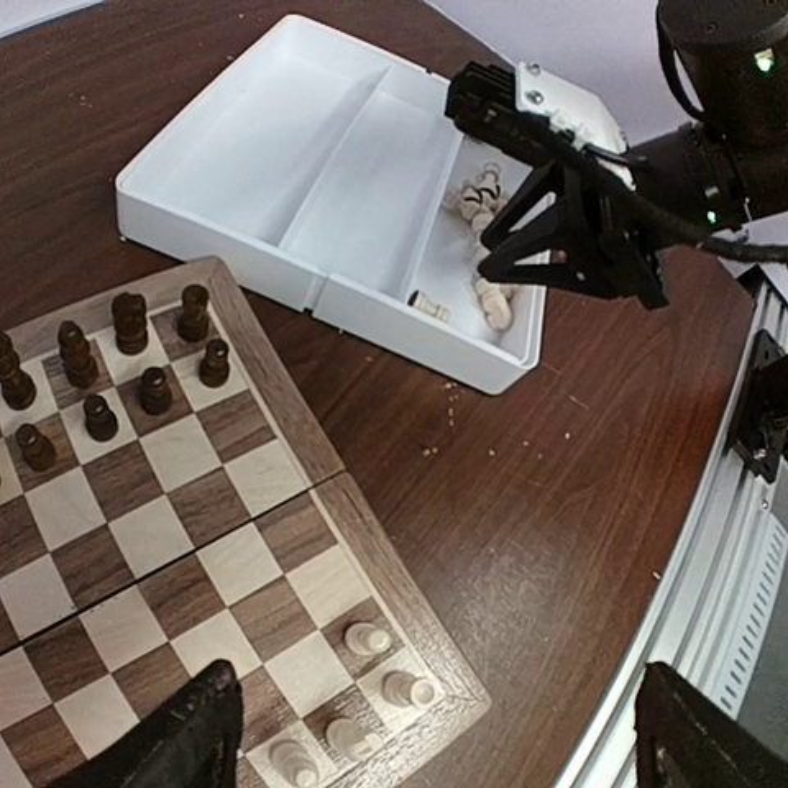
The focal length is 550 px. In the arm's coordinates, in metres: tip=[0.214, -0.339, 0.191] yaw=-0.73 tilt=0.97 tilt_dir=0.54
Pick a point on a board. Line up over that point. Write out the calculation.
Board: pixel (202, 537)
Where the gripper would land: (299, 680)
Gap right in the picture ≈ -0.048 m
Gap up in the picture ≈ 0.059 m
Picture right, in the arm's axes = (cos(yaw), sin(yaw)) = (cos(-0.73), sin(-0.73)) = (0.745, -0.667)
Picture up, in the arm's axes = (-sin(yaw), cos(yaw)) = (0.667, 0.745)
Move = gap right × picture right + gap up × picture up = -0.048 × (0.745, -0.667) + 0.059 × (0.667, 0.745) = (0.004, 0.076) m
New position = tip + move = (0.214, -0.339) + (0.004, 0.076) = (0.218, -0.263) m
Distance to move = √(0.004² + 0.076²) = 0.076 m
Lined up already (within 0.02 m)? 0.076 ≥ 0.02, so no
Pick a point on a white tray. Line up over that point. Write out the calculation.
White tray: pixel (327, 247)
Where the gripper would land: (299, 680)
Gap right in the picture ≈ -0.008 m, after correcting for the viewing angle (in raw pixels, the point is right of the landing spot)
Gap up in the picture ≈ 0.260 m
Picture right, in the arm's axes = (cos(yaw), sin(yaw)) = (cos(-0.73), sin(-0.73)) = (0.745, -0.667)
Picture up, in the arm's axes = (-sin(yaw), cos(yaw)) = (0.667, 0.745)
Move = gap right × picture right + gap up × picture up = -0.008 × (0.745, -0.667) + 0.260 × (0.667, 0.745) = (0.167, 0.199) m
New position = tip + move = (0.214, -0.339) + (0.167, 0.199) = (0.381, -0.140) m
Distance to move = √(0.167² + 0.199²) = 0.260 m
Lined up already (within 0.02 m)? 0.260 ≥ 0.02, so no
